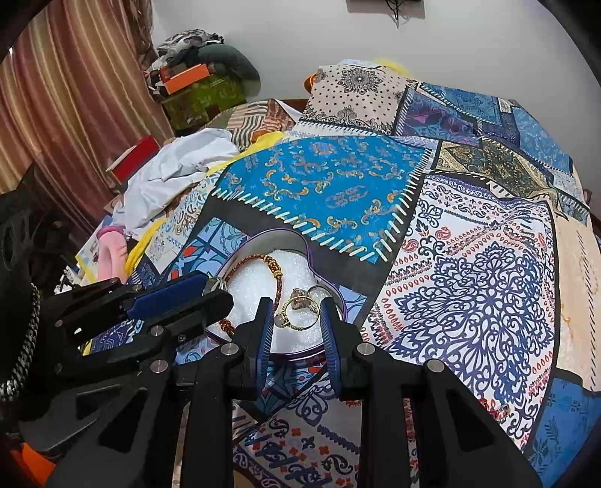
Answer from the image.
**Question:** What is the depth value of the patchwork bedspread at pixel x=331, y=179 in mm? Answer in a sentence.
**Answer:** I'd estimate 247 mm.

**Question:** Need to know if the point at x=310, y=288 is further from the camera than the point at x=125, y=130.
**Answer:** no

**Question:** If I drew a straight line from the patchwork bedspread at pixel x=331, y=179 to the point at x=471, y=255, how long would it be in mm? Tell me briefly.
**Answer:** Estimated: 165 mm.

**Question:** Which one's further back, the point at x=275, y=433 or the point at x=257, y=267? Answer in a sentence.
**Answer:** It's the point at x=257, y=267.

